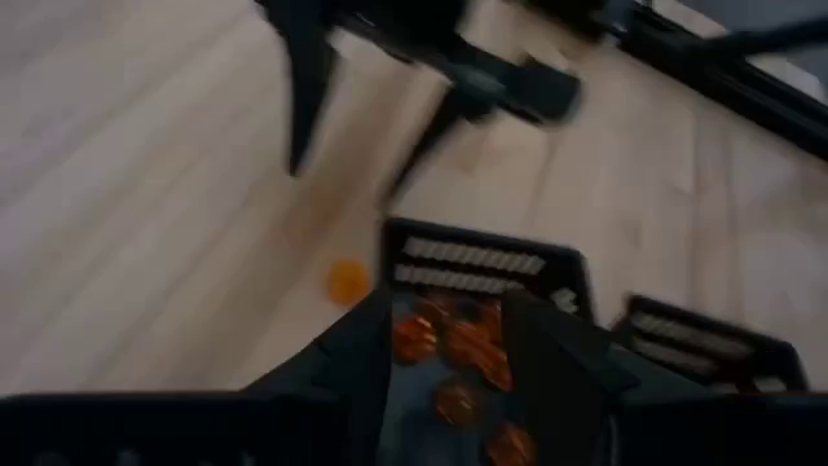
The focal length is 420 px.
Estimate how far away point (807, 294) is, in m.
0.346
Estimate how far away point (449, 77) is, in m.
0.202
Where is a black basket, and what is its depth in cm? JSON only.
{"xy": [475, 264], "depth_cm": 23.0}
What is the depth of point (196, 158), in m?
0.249
